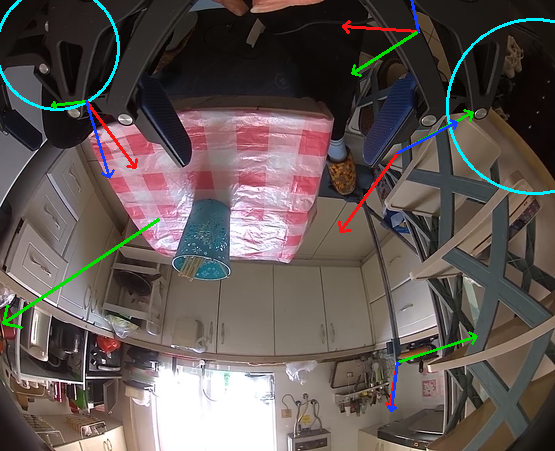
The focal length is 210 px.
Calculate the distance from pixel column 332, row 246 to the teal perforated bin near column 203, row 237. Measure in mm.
1258 mm.
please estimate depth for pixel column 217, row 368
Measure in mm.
1481 mm.
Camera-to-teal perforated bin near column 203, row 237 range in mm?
419 mm.
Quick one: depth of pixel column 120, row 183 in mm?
410 mm.
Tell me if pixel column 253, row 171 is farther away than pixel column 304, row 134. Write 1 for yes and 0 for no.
1
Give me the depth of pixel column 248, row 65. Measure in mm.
553 mm.
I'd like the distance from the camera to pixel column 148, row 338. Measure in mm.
1058 mm.
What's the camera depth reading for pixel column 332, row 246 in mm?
1542 mm.
